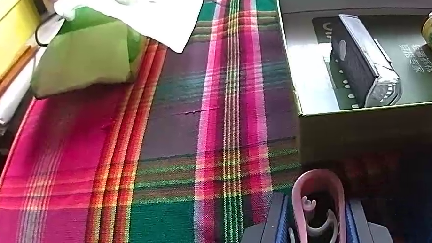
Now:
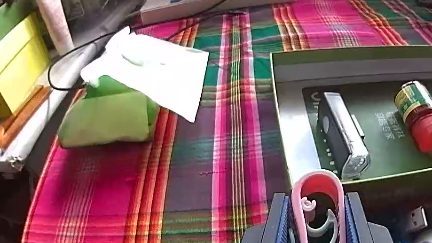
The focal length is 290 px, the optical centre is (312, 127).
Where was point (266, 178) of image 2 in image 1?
[267, 114]
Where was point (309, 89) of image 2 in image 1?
[320, 19]
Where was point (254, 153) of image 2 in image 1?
[253, 87]
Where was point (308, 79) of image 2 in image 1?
[318, 10]
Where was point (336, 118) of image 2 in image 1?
[356, 40]
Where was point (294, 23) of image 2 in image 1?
out of view
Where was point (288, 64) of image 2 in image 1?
out of view
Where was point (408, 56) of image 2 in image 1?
out of view
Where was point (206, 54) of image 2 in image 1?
out of view
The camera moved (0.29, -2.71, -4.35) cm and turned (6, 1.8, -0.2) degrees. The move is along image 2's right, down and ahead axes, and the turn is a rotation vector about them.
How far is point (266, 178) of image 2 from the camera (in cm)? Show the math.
Match in image 1: (267, 114)
Lens distortion: small
Corrected for the turn = (267, 114) rotated by (-6, -1.8, 0.2) degrees = (258, 144)
Shift in y = 144 - 178 = -34 px
Pixels from centre = 144 - 127 = 17 px
Depth = (focal length × move down - pixels from centre × move ahead) / shift = (290 × (-2.71) - 17 × (-4.35)) / (-34) = (-785.9 - (-73.95)) / (-34) = -711.95 / (-34) = 20.9 cm
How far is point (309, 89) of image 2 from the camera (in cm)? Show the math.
Match in image 1: (320, 19)
Lens distortion: too large to triangulate
Depth ≈ 27.5 cm
